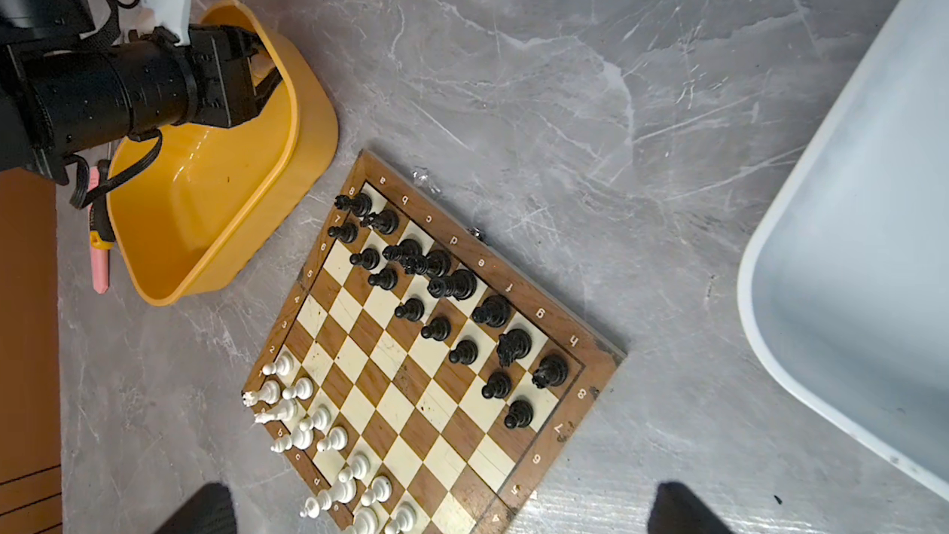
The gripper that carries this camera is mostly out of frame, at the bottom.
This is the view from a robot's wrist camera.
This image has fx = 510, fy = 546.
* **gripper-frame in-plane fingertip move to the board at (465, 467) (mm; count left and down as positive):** -19, 209
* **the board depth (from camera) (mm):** 345
